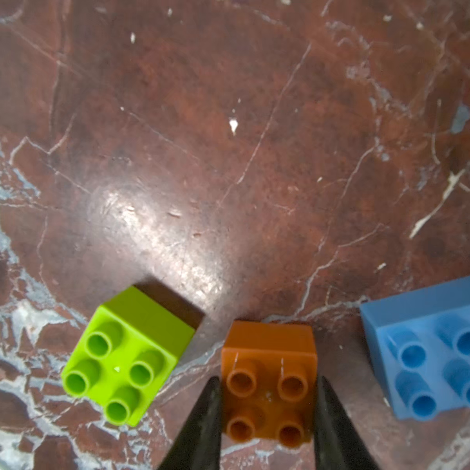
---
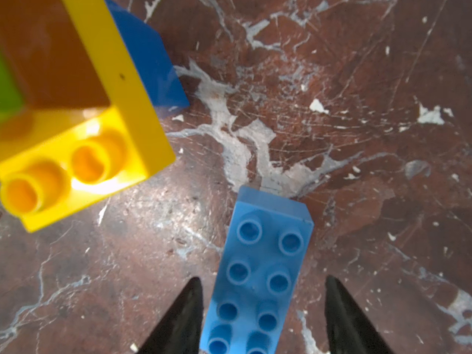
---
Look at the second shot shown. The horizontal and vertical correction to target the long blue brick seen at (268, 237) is 0.002 m right and 0.015 m up.
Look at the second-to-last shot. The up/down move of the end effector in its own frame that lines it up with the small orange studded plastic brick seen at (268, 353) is 0.017 m up.
